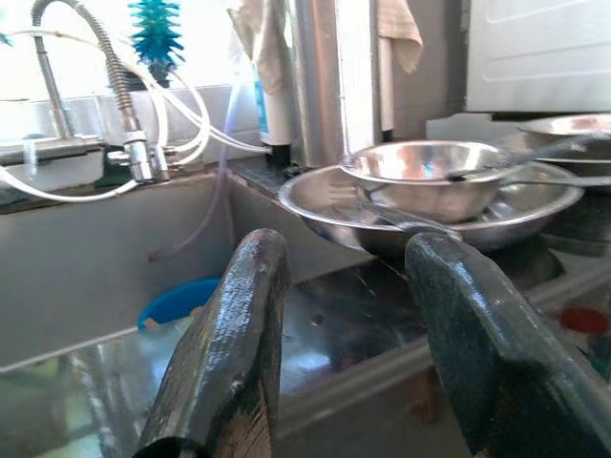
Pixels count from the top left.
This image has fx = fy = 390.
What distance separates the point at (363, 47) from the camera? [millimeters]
432 mm
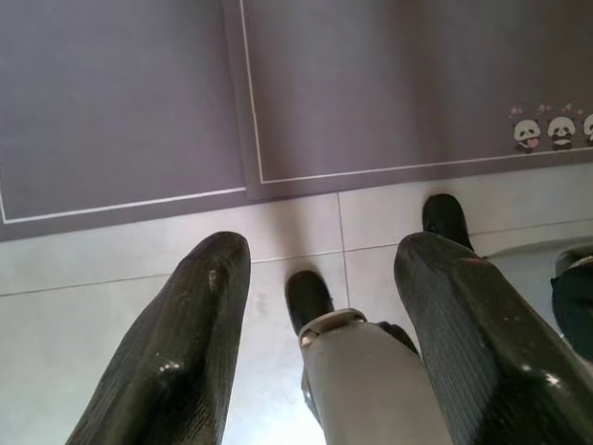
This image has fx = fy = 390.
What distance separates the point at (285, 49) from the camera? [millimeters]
590 mm
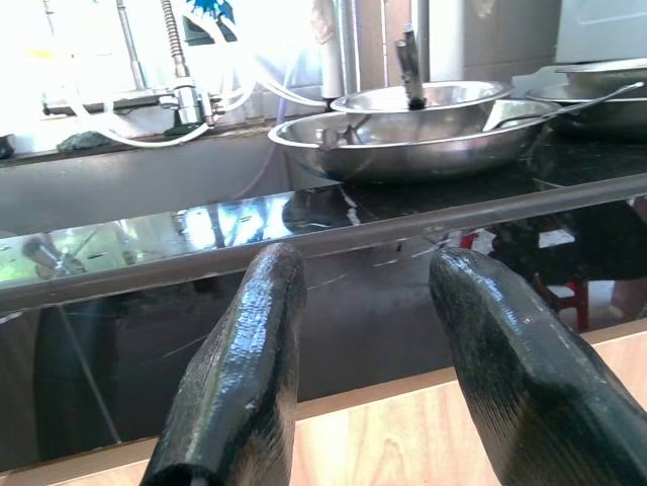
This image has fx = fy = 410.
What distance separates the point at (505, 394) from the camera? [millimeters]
65 mm
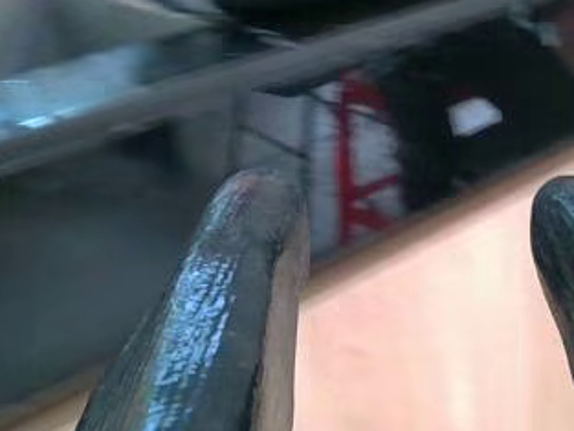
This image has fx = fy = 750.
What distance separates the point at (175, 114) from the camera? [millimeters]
279 mm
